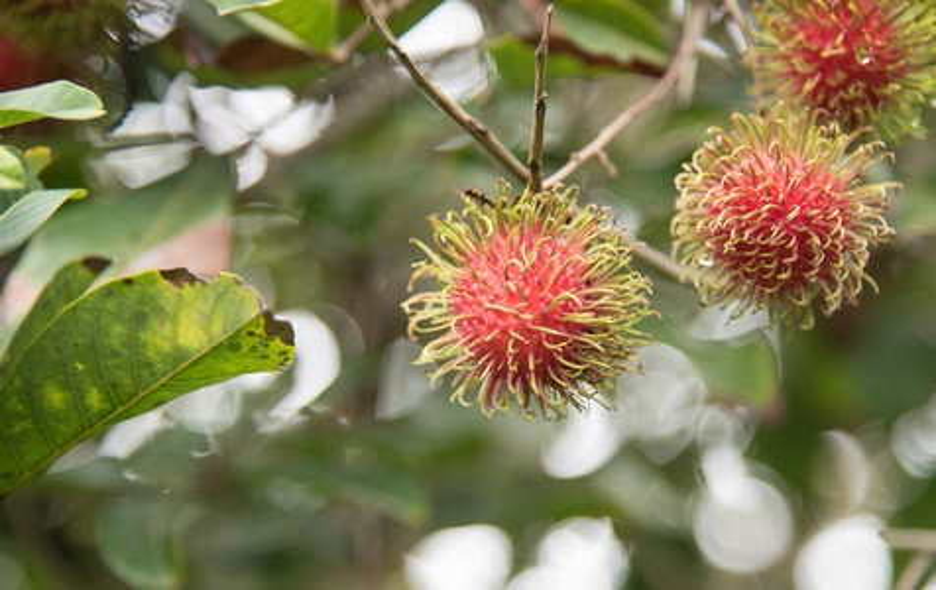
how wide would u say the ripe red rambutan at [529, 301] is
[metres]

The real-world width of the ripe red rambutan at [529, 301] is close to 0.056 metres.

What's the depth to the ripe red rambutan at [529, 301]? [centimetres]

Relative to the camera, the ripe red rambutan at [529, 301] sits at a depth of 36.3 centimetres.

